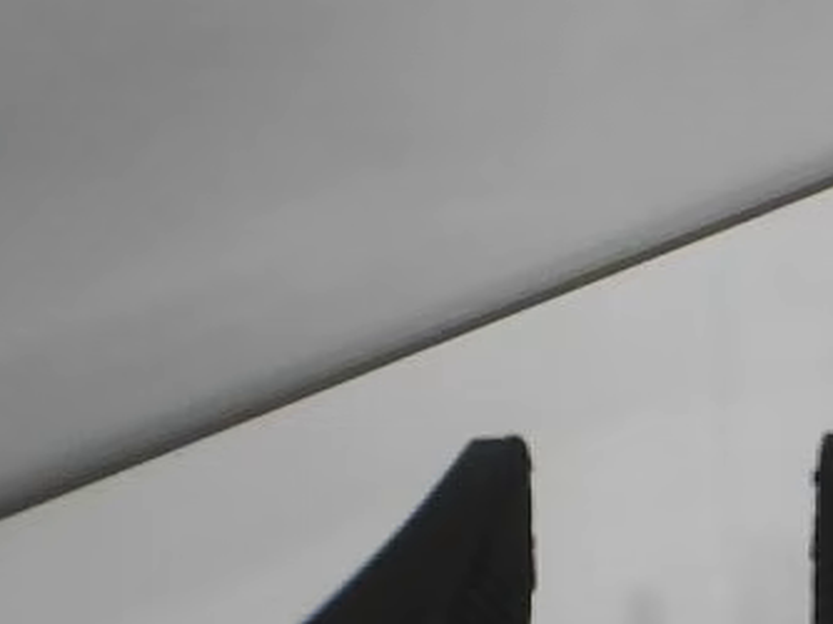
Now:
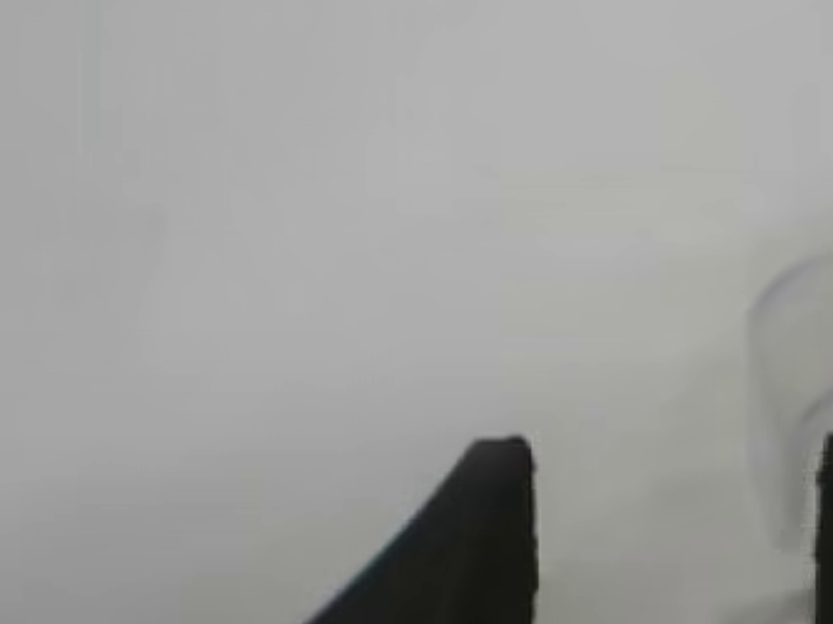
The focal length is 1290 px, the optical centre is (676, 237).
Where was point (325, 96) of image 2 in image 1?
out of view
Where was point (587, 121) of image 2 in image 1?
out of view
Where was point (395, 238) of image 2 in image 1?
out of view
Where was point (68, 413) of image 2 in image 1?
out of view
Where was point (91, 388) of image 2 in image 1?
out of view
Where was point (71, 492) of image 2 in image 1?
out of view
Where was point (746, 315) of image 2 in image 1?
out of view
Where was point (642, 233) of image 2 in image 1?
out of view
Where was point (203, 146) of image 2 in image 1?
out of view
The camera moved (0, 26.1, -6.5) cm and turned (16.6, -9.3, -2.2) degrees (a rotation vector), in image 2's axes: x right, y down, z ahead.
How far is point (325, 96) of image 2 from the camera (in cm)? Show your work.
Same point in image 1: out of view, so can't triangulate
Depth by eye: about 27.5 cm
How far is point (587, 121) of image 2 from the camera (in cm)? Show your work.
Same point in image 1: out of view, so can't triangulate
Depth by eye: about 25.9 cm
